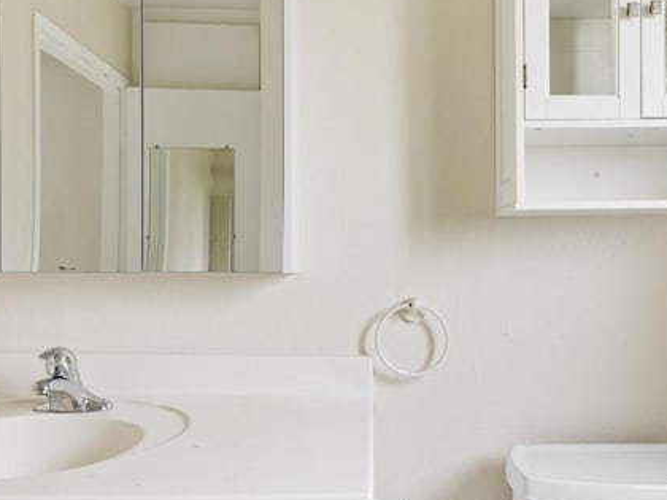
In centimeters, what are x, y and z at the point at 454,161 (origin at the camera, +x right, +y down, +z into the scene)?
(23, -17, 139)

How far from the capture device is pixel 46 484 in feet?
2.79

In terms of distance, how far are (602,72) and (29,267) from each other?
3.48ft

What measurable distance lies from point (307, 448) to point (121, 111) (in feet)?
2.29

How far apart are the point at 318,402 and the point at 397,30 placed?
71 cm

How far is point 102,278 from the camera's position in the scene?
1.39m

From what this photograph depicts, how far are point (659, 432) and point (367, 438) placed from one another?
0.65m

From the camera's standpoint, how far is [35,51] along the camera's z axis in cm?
133

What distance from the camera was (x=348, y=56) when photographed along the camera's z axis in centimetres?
138

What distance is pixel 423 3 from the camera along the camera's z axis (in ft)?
4.55

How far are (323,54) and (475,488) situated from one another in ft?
2.87

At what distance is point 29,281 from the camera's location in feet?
4.55

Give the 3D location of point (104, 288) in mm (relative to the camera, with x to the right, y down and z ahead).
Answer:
(-437, 73, 1387)

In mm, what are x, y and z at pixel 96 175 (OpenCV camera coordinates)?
(-430, -135, 1325)

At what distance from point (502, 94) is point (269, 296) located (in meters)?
0.57

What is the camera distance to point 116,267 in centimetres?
132

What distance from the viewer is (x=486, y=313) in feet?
4.55

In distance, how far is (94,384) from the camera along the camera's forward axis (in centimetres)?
136
